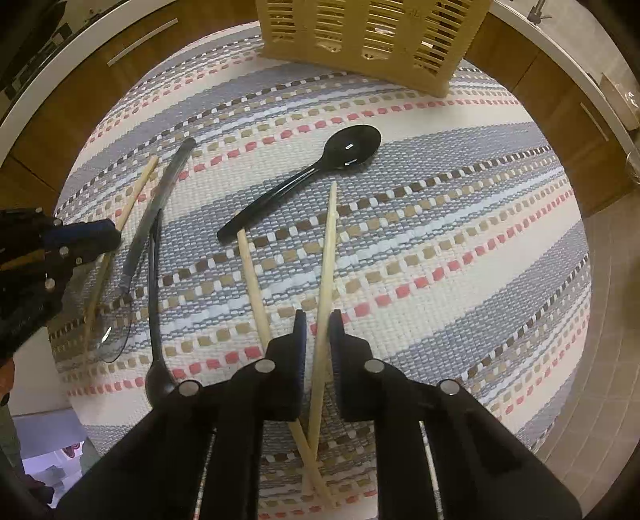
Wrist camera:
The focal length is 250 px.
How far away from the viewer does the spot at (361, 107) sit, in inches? 6.5 inches.
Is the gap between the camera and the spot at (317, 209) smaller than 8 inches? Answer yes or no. Yes.
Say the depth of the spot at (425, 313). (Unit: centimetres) 13.4 centimetres.
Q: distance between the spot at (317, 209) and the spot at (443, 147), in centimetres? 11.3 centimetres.
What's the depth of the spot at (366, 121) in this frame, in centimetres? 16.1 centimetres.
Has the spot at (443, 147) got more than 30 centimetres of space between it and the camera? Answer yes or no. No.
